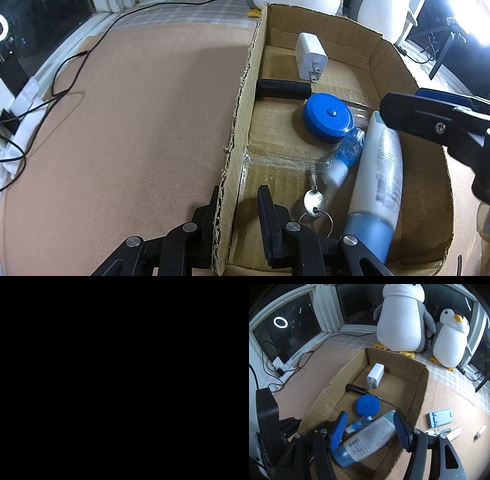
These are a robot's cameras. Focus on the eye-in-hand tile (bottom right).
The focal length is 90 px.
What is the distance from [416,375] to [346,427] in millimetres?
196

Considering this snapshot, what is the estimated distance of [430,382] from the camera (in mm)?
222

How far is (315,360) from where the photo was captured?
12.94 inches

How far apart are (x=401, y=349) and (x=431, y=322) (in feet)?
0.474

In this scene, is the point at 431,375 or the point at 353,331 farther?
the point at 353,331

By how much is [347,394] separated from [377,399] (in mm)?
74

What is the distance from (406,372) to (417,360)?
0.352ft

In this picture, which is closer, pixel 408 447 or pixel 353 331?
pixel 408 447

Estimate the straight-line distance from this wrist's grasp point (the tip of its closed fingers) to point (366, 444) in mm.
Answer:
55

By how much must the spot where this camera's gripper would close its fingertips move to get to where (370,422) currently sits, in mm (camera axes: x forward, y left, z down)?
(40, 1, 28)

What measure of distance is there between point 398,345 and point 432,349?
0.131m

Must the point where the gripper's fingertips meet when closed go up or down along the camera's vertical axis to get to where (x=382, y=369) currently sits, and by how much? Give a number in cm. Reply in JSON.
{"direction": "up", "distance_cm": 8.1}

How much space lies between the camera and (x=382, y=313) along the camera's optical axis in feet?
0.724

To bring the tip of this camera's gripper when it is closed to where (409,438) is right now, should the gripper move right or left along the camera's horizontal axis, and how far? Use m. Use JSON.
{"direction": "right", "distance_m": 0.032}

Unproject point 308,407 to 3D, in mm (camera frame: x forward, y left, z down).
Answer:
(220, 176, 53)

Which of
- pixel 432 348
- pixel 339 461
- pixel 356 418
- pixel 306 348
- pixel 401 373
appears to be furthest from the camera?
pixel 306 348

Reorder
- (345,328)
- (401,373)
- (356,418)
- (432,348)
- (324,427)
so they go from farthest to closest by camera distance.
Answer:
1. (345,328)
2. (432,348)
3. (401,373)
4. (356,418)
5. (324,427)

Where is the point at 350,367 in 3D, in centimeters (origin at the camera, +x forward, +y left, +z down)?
(21.0, 4.5, -4.9)

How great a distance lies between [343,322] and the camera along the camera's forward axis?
450 mm

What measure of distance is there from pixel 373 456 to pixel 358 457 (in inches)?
1.47

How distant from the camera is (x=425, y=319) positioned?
182mm

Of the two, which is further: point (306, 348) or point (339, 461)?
point (306, 348)

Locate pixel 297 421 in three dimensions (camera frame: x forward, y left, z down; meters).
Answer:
(0.139, 0.150, 0.068)

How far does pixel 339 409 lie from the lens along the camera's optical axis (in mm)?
204

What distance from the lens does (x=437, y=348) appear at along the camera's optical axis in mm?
221

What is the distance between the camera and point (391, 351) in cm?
30.4

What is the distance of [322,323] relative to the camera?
40.3 centimetres
